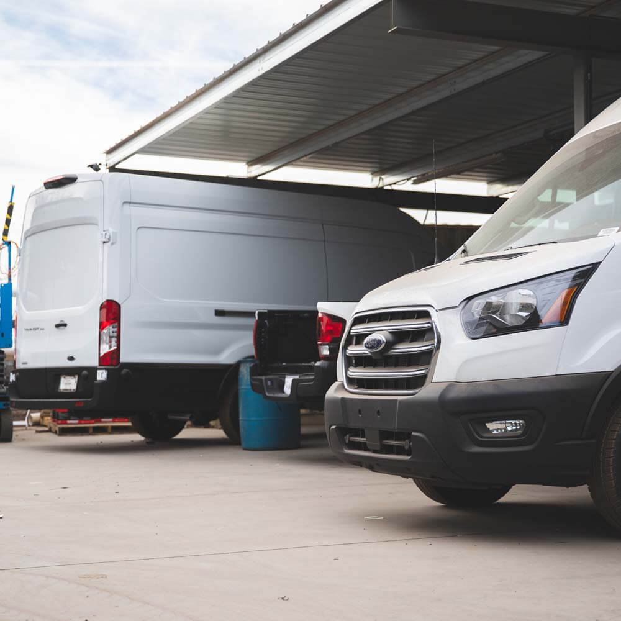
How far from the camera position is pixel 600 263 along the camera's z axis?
16.3 feet

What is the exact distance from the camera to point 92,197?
35.7ft

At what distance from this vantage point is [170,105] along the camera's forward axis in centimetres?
1335

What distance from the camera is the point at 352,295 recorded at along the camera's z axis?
1249 cm

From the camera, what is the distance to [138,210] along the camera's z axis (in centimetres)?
1091

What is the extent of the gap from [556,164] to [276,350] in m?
4.51

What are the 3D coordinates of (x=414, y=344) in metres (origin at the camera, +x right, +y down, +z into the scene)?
(0.54, 0.18, 5.46)

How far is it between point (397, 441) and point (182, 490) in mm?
2813

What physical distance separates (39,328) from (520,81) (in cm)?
630

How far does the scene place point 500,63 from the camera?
11508mm

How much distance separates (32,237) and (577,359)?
8.17 metres

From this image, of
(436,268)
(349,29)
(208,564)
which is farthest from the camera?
(349,29)

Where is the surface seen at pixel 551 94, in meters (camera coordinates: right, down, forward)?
(3.01, -2.71, 13.14)

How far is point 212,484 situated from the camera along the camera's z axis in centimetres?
818

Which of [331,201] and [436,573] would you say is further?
[331,201]

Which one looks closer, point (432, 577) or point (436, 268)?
point (432, 577)

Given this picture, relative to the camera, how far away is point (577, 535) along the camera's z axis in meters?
5.51

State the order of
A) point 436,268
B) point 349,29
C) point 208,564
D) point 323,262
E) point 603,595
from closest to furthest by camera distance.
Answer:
point 603,595
point 208,564
point 436,268
point 349,29
point 323,262

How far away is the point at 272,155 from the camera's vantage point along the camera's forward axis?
52.9 feet

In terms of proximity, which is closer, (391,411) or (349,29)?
(391,411)

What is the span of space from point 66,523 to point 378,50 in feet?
22.0

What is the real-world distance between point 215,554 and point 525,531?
172 centimetres

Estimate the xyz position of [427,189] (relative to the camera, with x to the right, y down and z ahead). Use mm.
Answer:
(2139, -2207, 19203)
